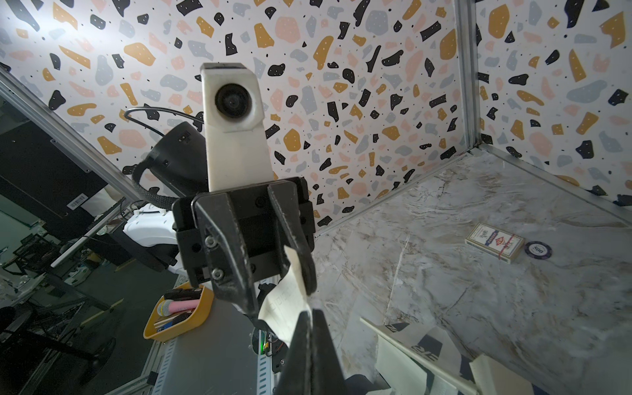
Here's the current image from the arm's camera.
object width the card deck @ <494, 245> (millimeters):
59
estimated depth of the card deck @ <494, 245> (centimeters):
48.0
